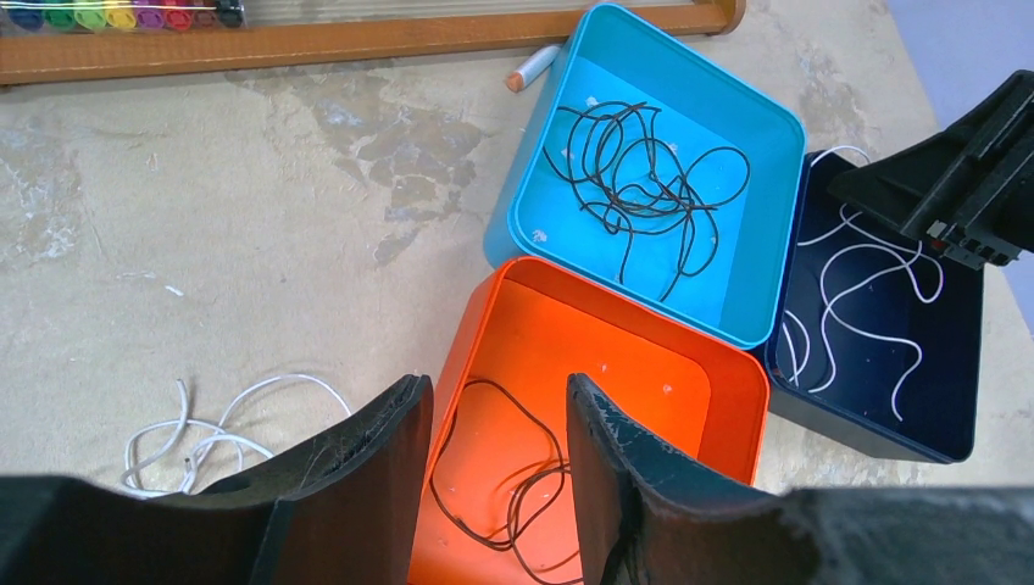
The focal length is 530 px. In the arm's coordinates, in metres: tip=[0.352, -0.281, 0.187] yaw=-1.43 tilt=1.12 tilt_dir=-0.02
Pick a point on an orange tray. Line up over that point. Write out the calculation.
Orange tray: pixel (550, 328)
Going straight down, the gripper lands at: (415, 413)
Error right in the image ≈ 0.083 m
Error up in the image ≈ 0.056 m
Image right, in the arm's axes = (cos(yaw), sin(yaw)) = (cos(-1.43), sin(-1.43)) = (0.140, -0.990)
Image up, in the arm's axes = (-sin(yaw), cos(yaw)) = (0.990, 0.140)
Move = error right × image right + error up × image up = 0.083 × (0.140, -0.990) + 0.056 × (0.990, 0.140) = (0.067, -0.074) m
Target = tip + move = (0.352, -0.281) + (0.067, -0.074) = (0.419, -0.355) m
Distance to move = √(0.067² + (-0.074)²) = 0.100 m
Lined up before the move (within 0.02 m)? 0.100 ≥ 0.02, so no
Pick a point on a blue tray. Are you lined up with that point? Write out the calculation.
Blue tray: pixel (622, 63)
Going straight down, the gripper lands at: (415, 413)
Error right in the image ≈ 0.133 m
Error up in the image ≈ 0.254 m
Image right, in the arm's axes = (cos(yaw), sin(yaw)) = (cos(-1.43), sin(-1.43)) = (0.140, -0.990)
Image up, in the arm's axes = (-sin(yaw), cos(yaw)) = (0.990, 0.140)
Move = error right × image right + error up × image up = 0.133 × (0.140, -0.990) + 0.254 × (0.990, 0.140) = (0.270, -0.096) m
Target = tip + move = (0.352, -0.281) + (0.270, -0.096) = (0.622, -0.377) m
Distance to move = √(0.270² + (-0.096)²) = 0.287 m
Lined up (within 0.02 m)? 0.287 ≥ 0.02, so no
